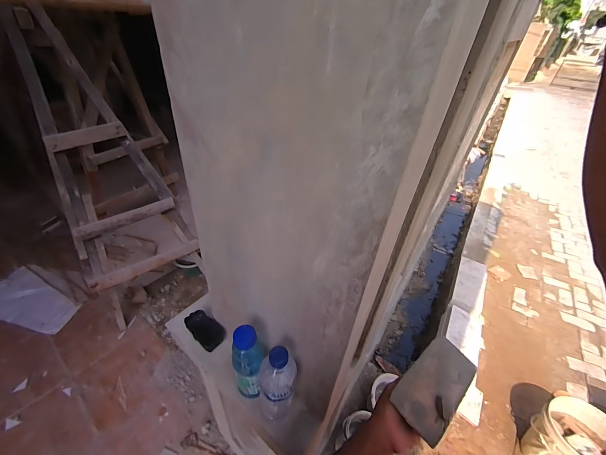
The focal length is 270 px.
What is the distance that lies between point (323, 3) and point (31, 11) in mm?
1255

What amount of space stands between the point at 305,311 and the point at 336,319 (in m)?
0.06

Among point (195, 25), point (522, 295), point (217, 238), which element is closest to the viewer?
point (195, 25)

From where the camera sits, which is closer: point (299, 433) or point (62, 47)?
point (299, 433)

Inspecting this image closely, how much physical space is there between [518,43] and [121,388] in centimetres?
271.8

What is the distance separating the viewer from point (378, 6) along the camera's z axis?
0.609 feet

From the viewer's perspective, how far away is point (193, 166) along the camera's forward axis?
1.406ft

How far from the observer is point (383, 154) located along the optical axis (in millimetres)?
229

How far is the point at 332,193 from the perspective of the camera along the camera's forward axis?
0.28m

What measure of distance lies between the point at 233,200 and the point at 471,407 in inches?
66.86

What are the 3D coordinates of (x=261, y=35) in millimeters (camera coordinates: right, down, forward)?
(-38, -179, 252)

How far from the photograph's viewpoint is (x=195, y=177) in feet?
1.45

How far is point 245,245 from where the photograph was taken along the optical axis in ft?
1.48

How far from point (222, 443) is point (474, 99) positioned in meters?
1.50

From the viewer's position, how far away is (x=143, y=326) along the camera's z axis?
1.40 metres

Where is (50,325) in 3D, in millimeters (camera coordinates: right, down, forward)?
(-1247, 481, 1340)

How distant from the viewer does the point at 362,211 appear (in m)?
0.27

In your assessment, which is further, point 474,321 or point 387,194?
point 474,321

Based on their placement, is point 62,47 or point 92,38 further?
point 92,38

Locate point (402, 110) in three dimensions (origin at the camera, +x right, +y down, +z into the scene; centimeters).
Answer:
(7.5, -8.8, 20.4)

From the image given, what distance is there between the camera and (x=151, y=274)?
155.1cm

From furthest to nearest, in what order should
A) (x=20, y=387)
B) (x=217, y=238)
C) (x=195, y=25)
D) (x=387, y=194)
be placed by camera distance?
(x=20, y=387) → (x=217, y=238) → (x=195, y=25) → (x=387, y=194)

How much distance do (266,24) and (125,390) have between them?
5.024ft
